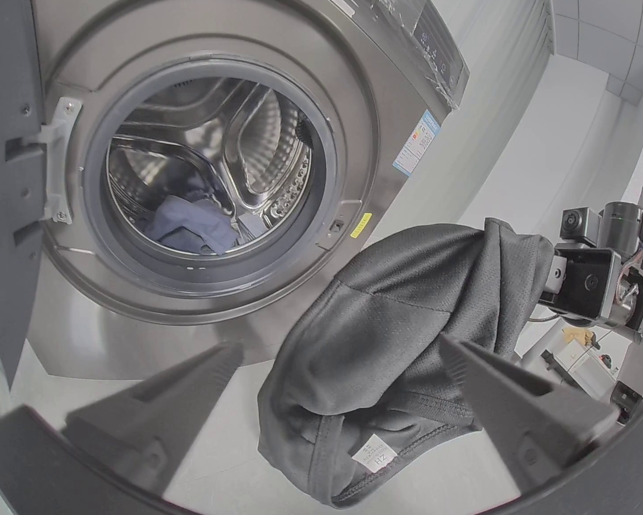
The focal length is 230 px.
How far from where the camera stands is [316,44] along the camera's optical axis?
0.178 m

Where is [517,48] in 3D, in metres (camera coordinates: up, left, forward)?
(1.572, -1.530, 0.949)

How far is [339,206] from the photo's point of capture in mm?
366

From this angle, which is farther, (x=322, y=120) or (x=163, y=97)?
(x=163, y=97)

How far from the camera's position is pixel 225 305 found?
1.296ft

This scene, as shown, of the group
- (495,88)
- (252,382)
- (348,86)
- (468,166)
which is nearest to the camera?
(348,86)

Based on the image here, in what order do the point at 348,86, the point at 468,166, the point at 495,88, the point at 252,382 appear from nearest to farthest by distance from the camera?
1. the point at 348,86
2. the point at 252,382
3. the point at 495,88
4. the point at 468,166

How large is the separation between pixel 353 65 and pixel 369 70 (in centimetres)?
2.1

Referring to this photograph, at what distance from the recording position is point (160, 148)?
404 millimetres

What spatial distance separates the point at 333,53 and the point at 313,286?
0.399 metres

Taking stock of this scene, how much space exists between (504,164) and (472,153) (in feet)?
2.437

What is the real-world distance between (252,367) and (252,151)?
556mm

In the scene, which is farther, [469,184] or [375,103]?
[469,184]

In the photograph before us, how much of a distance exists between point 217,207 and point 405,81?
504 millimetres

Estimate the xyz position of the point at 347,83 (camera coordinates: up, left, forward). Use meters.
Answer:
(0.206, -0.029, 0.226)

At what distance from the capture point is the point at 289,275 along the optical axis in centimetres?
42.3

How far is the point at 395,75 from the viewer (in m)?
0.231

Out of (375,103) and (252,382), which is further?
(252,382)

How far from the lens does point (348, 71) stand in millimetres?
213

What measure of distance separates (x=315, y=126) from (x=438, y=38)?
0.760 feet

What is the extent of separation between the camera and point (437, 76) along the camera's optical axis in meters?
0.247

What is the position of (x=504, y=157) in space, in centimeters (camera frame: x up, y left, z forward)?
(98.8, -191.8, 183.1)

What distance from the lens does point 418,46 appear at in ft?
0.663
